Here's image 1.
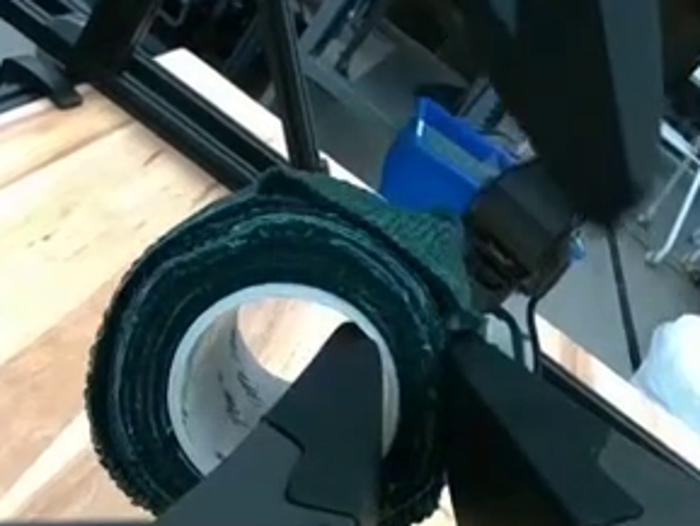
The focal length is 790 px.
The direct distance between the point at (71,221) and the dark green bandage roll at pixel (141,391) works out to 0.42 m.
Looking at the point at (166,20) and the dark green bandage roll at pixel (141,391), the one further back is the point at (166,20).
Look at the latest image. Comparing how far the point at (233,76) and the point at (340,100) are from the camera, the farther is the point at (340,100).
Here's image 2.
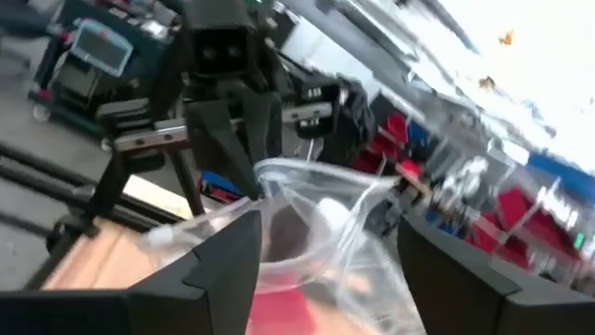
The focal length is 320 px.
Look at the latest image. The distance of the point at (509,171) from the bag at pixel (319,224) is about 3.49 m.
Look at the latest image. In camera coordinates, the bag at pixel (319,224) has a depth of 0.18 m.
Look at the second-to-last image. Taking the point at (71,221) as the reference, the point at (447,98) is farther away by 2.69 m.
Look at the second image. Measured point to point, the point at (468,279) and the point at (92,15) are 2.38 m apart.
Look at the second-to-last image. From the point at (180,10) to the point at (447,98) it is 1.15 m.
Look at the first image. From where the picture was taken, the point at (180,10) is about 2.59 m away.
